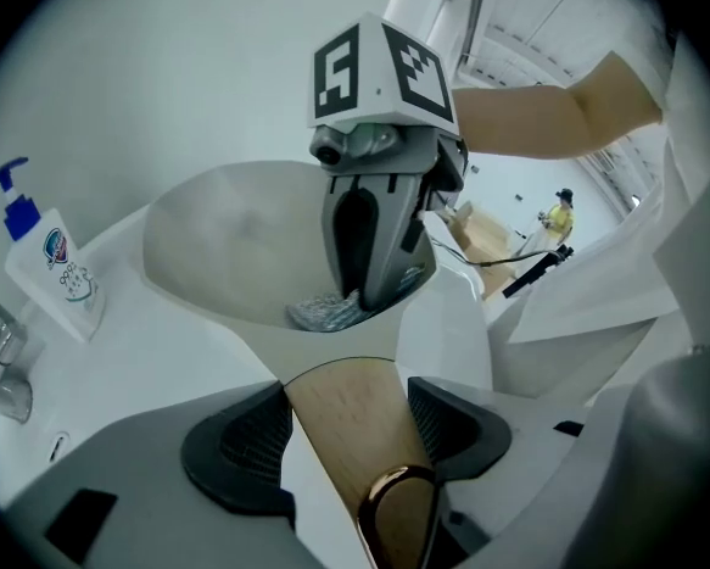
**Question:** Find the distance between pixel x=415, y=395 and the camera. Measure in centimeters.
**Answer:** 7.4

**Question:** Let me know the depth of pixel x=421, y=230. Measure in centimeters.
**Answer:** 12.6

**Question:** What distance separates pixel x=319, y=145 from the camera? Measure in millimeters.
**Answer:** 108

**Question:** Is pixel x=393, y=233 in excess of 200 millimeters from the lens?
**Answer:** Nope

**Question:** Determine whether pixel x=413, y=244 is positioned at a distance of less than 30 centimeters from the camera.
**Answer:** Yep

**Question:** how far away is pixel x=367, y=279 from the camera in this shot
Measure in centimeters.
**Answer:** 13.4

